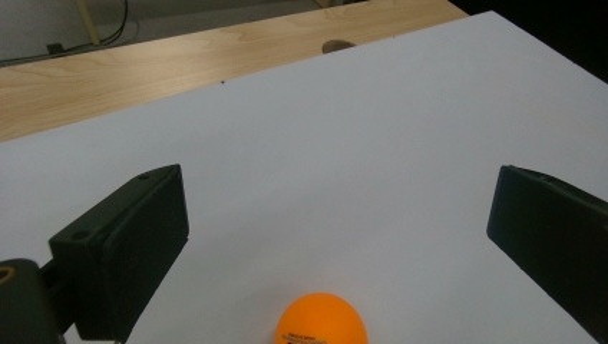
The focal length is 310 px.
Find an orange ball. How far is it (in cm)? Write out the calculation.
Location: (321, 321)
Endpoints: (280, 318), (360, 318)
Size in the image = 360 − 280 = 80 px
Real size ≈ 3.4 cm
Distance from the camera = focal length × real size / size in the image = 310 × 3.4 / 80 = 13.2 cm
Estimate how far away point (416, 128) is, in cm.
25.6
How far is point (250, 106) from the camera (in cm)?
23.9
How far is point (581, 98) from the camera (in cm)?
32.5
